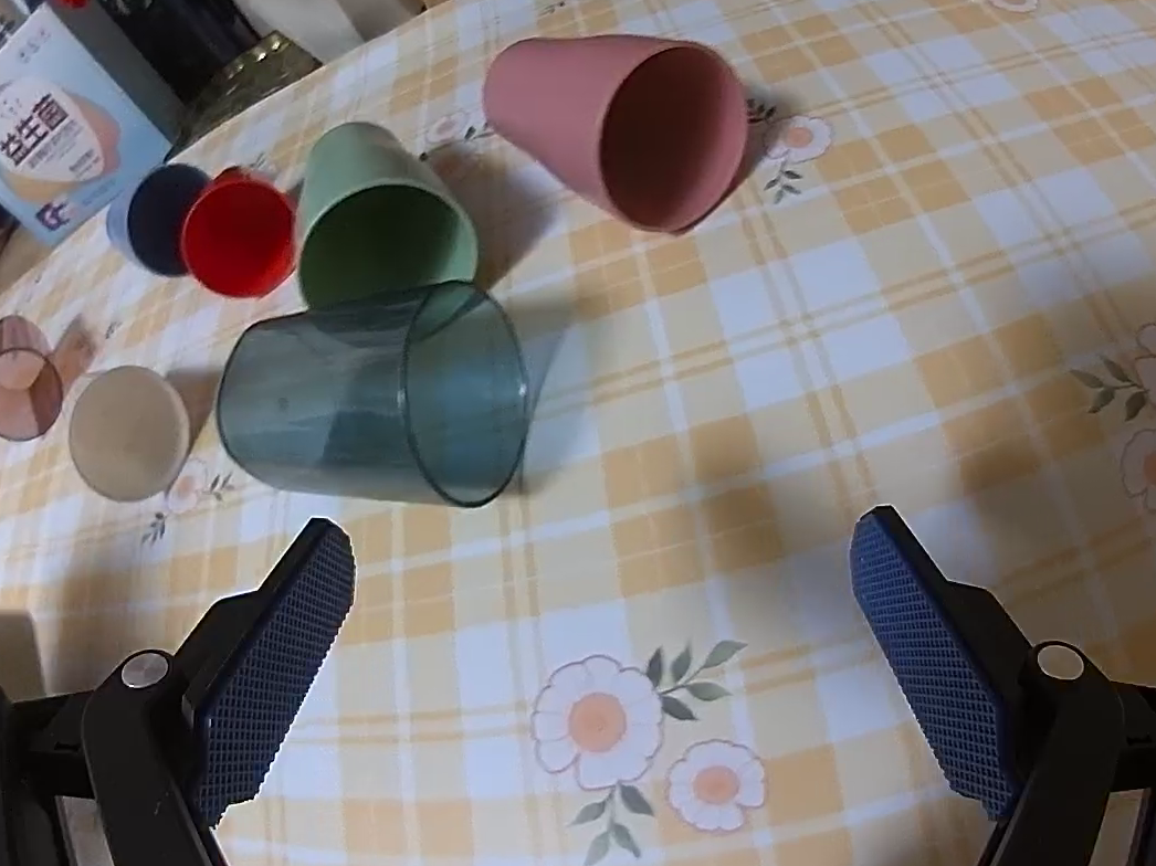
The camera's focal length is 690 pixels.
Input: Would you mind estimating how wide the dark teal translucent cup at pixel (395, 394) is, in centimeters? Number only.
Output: 6.1
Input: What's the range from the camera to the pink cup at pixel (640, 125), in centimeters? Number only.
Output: 27.1
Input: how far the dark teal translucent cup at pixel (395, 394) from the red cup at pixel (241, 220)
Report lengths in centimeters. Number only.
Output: 22.0
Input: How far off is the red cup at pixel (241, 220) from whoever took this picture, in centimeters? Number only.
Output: 32.8
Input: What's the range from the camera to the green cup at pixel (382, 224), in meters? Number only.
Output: 0.285
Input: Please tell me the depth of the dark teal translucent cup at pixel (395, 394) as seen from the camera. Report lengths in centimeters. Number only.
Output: 17.6
